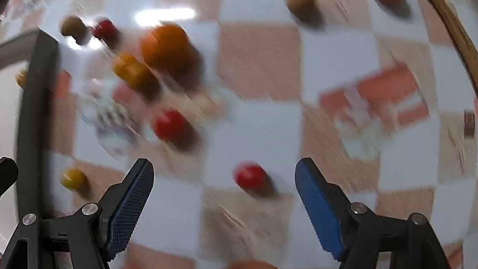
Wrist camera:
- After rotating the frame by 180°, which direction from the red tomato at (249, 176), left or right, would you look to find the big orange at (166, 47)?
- right
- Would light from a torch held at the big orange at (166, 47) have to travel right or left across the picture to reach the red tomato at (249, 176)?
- right
